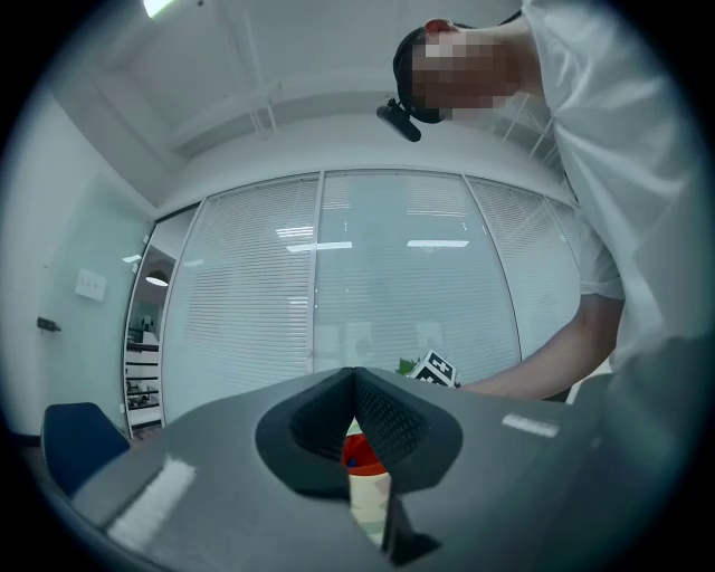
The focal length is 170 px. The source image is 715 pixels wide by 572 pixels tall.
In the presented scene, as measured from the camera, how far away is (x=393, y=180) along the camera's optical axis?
105.0 cm

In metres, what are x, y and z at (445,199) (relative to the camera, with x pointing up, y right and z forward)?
(0.578, 0.586, 0.990)

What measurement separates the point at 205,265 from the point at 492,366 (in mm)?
1763

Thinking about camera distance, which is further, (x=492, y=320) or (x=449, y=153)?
(x=449, y=153)

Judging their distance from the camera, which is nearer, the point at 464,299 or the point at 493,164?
the point at 464,299

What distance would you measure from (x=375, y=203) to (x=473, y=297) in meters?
0.771

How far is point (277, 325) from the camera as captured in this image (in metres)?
0.755

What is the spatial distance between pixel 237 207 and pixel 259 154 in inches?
26.37

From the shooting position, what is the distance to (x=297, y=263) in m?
0.860

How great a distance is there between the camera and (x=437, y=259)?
84.2cm

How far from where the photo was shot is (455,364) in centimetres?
66.7

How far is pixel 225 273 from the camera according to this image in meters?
0.860

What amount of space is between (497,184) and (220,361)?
2.339 metres

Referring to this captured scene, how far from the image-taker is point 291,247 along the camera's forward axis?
895mm

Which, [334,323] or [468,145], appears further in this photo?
[468,145]

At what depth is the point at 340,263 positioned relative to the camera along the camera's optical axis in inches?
33.41

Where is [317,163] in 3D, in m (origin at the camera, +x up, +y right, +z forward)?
(0.934, -0.307, 1.113)
